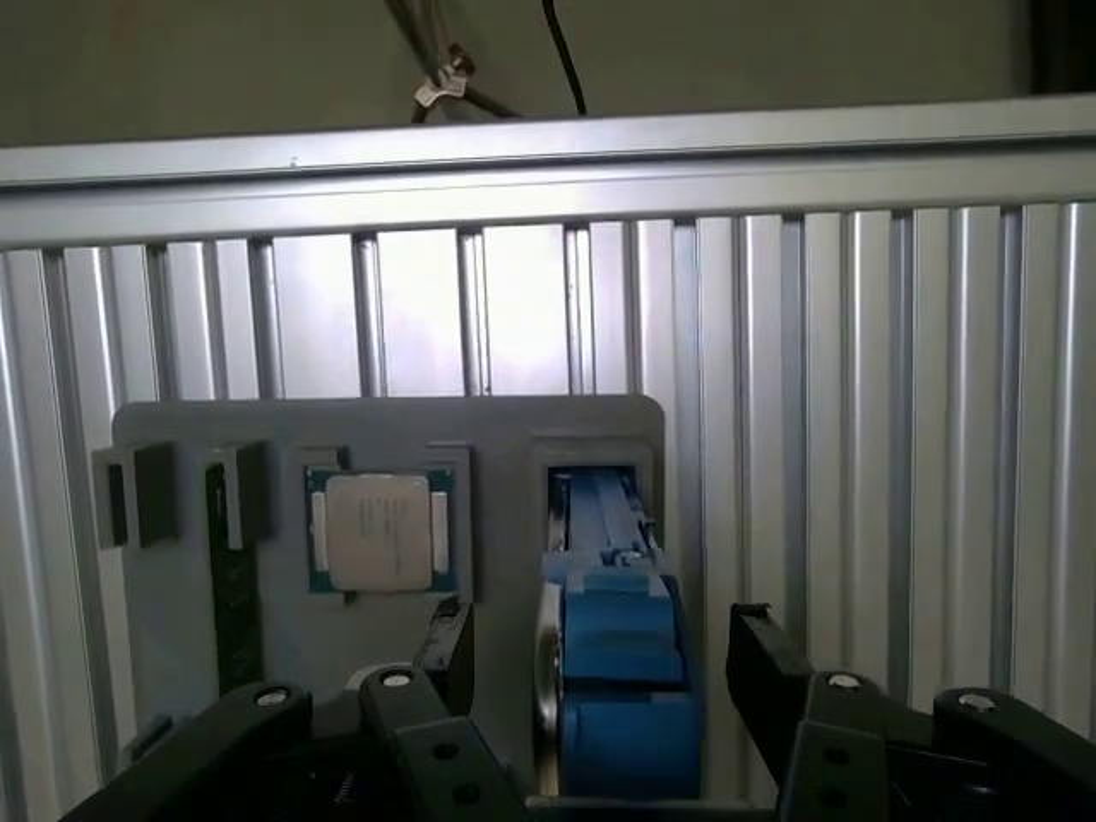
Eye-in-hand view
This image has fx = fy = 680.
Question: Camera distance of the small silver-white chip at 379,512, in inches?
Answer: From the lens, the small silver-white chip at 379,512 is about 9.3 in away.

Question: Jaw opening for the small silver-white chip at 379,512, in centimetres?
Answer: The real width of the small silver-white chip at 379,512 is roughly 3.7 cm.

